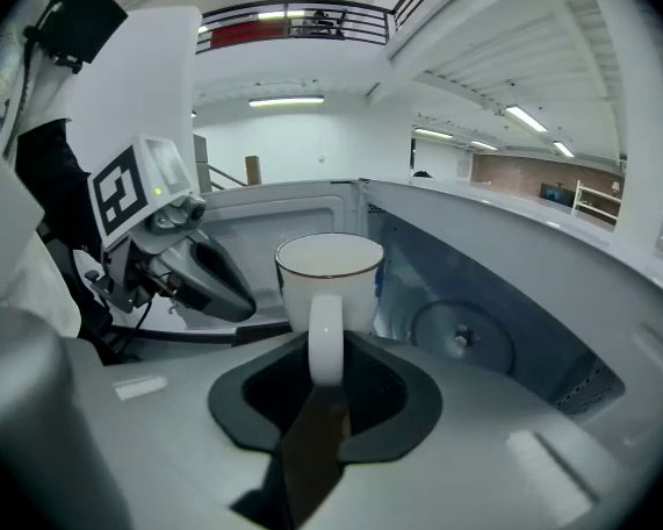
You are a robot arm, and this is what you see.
Camera distance of the turntable at pixel (461, 337)? No need to be exact. Answer in a sentence.
=> The camera is 0.2 m from the turntable at pixel (461, 337).
How much more depth does the point at (445, 169) have than the point at (436, 113)? No need to be exact. Tell me briefly.
=> Around 1.7 m deeper.
Measure how much further back the point at (217, 115) is relative to the point at (465, 349). No need to be exact. Tell me briefly.
=> About 2.1 m.
Please compare the point at (247, 221) and the point at (375, 145) and say which is nearer to the camera. Tell me briefly.
=> The point at (247, 221), it seems.
Camera distance of the point at (401, 104)? No need to be exact. Tell me briefly.
=> Around 2.5 m.
